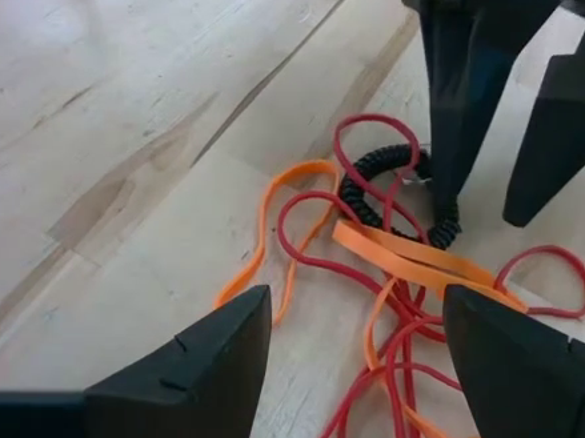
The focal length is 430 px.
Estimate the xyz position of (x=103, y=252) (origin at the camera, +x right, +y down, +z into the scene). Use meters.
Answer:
(-0.064, 0.011, 0.150)

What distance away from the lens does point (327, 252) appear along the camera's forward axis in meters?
0.163

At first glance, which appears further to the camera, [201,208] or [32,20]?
[32,20]

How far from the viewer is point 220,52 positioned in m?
0.206

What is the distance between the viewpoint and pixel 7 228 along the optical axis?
5.90 inches

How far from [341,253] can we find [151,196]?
2.92 inches

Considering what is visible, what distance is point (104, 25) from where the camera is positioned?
0.665 ft

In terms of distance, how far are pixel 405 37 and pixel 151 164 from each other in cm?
15.5

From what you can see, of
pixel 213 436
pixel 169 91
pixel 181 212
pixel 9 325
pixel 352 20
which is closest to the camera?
pixel 213 436

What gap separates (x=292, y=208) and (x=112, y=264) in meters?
0.067

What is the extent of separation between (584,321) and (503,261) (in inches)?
1.56

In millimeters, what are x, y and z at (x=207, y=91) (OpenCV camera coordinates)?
(-37, -56, 193)

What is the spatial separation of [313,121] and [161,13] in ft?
0.304

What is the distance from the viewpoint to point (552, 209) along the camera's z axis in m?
0.192

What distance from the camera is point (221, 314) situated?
0.086 metres

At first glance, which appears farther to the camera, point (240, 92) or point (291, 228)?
point (240, 92)

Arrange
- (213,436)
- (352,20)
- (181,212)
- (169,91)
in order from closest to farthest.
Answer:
(213,436)
(181,212)
(169,91)
(352,20)

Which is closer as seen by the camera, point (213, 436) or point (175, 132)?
point (213, 436)

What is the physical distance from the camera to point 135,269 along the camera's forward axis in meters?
0.149

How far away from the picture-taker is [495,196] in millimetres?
190

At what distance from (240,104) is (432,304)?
0.382ft

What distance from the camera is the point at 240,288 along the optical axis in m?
0.151

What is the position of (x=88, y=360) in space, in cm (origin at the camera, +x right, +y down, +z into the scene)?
(-6.1, 4.3, 13.3)
